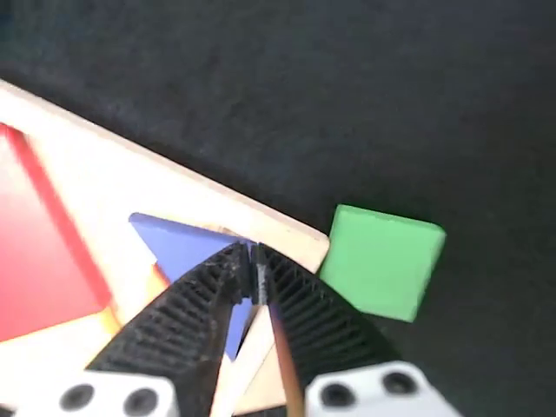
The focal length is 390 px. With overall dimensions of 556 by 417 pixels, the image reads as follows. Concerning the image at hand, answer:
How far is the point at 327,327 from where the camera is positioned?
9.3 centimetres

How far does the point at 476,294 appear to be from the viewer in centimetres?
15.5

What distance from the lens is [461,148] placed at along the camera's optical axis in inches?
5.47

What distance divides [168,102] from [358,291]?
94 mm

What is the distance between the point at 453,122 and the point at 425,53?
0.083 feet

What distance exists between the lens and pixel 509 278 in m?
0.153

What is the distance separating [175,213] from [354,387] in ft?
0.293

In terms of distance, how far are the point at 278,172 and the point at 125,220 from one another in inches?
2.29

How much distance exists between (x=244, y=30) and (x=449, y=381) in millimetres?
159

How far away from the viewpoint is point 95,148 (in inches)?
5.11

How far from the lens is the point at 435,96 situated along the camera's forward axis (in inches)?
5.27

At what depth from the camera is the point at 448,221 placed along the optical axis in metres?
0.146

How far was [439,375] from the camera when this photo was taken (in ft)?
0.541

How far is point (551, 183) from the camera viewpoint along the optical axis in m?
0.143

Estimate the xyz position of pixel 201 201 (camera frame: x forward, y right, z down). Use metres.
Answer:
(0.135, -0.024, 0.000)

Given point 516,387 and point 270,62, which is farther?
point 516,387

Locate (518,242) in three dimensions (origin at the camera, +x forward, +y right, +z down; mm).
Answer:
(149, 92, 15)

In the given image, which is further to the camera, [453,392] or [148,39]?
[453,392]

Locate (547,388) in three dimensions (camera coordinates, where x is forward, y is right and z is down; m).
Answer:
(0.168, 0.118, 0.080)

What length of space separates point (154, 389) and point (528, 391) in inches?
6.62

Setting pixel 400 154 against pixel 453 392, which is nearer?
pixel 400 154
